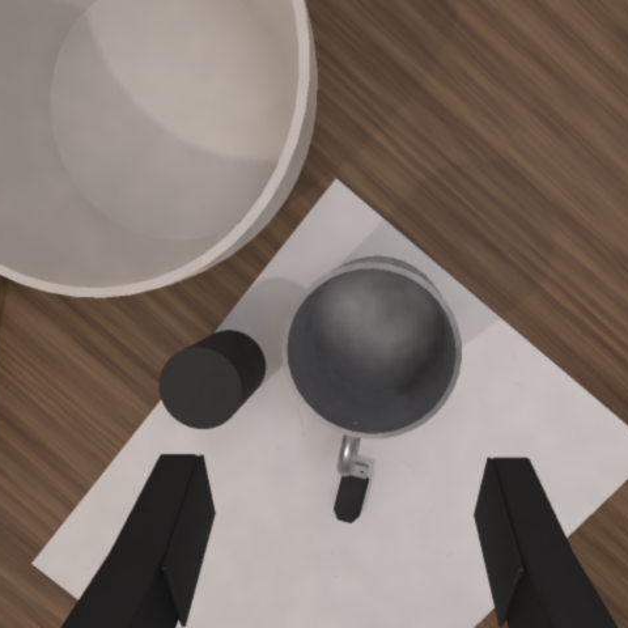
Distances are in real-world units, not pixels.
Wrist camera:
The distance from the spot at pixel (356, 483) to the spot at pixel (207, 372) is 128 millimeters.
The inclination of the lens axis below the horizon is 77°.
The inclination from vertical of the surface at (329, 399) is 0°.
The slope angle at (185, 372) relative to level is 0°.
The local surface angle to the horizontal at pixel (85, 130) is 0°.
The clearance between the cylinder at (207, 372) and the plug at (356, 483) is 79 millimeters.
